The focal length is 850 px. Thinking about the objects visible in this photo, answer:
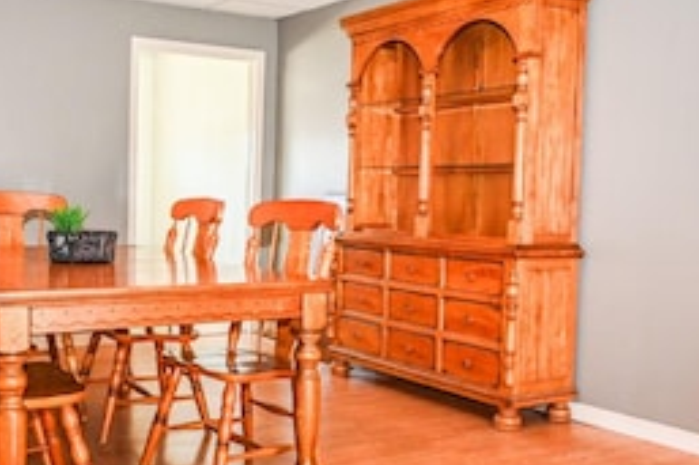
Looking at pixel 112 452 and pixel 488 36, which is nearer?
pixel 112 452

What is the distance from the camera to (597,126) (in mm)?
4277

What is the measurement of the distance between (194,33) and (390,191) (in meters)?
2.18

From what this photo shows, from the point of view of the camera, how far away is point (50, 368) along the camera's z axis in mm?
2857

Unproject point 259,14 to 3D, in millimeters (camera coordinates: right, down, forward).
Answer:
(-699, -1659, 6528)

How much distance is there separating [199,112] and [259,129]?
135 cm

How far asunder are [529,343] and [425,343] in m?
0.59

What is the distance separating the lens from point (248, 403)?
10.6 feet

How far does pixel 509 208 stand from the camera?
4499mm

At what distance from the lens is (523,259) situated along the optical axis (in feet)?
13.3

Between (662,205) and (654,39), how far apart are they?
29.8 inches

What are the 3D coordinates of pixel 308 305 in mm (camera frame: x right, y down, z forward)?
(-142, 247, 2852)

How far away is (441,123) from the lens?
4875mm

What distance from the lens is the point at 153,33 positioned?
20.0ft

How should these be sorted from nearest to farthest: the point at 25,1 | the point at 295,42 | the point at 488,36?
1. the point at 488,36
2. the point at 25,1
3. the point at 295,42

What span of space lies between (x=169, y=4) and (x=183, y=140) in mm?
1833

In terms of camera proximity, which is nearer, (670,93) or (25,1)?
(670,93)

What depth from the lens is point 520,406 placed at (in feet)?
13.3

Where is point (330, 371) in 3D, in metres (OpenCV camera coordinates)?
(-0.13, 0.84, 5.15)

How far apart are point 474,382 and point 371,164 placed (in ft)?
5.16

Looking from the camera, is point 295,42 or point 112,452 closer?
point 112,452

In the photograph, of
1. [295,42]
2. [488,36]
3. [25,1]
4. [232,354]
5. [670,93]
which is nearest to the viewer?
[232,354]

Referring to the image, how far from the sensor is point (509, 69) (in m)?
4.61
